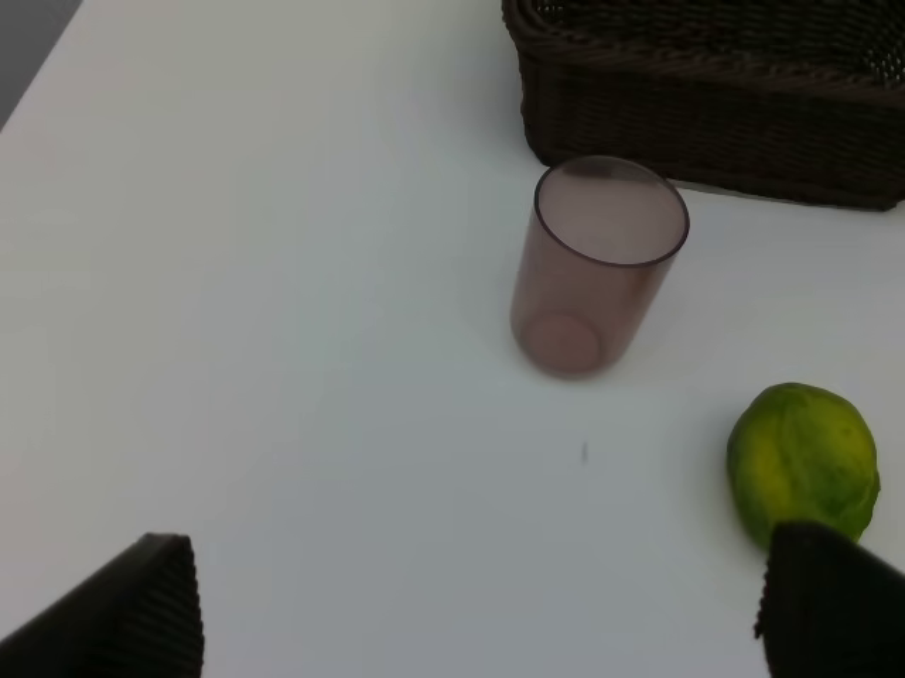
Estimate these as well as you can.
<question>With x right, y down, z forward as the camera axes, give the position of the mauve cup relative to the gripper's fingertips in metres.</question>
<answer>(0.067, -0.085, 0.282)</answer>
